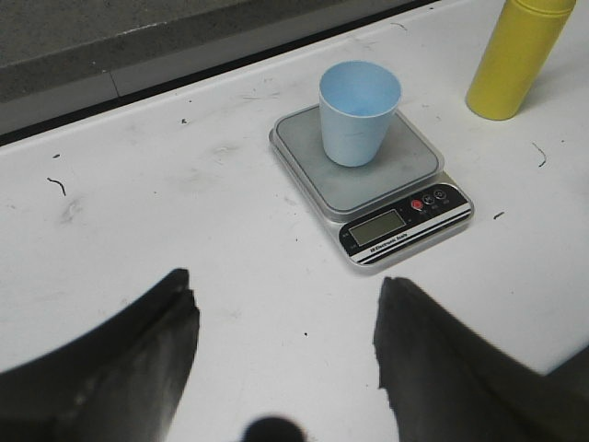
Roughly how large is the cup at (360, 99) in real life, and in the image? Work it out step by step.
Actual span ≈ 9.9 cm
Edge pixels: (360, 61), (360, 165)
Span in pixels = 165 - 61 = 104 px
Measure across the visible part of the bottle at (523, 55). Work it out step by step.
Actual span ≈ 6.0 cm
Edge pixels: (491, 38), (541, 65)
Span in pixels = √((541 - 491)² + (65 - 38)²) = 57 px
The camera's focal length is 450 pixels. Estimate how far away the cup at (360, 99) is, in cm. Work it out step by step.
Distance = focal length · actual span / span in pixels = 450 · 9.9 / 104 = 42.8 cm
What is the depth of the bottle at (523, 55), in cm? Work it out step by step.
Distance = focal length · actual span / span in pixels = 450 · 6.0 / 57 = 47.4 cm
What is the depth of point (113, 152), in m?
0.520
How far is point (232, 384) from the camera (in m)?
0.374
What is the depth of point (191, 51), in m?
0.561
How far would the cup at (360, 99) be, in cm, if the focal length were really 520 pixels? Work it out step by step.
Distance = focal length · actual span / span in pixels = 520 · 9.9 / 104 = 49.5 cm
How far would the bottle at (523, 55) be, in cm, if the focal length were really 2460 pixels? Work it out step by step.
Distance = focal length · actual span / span in pixels = 2460 · 6.0 / 57 = 258.9 cm
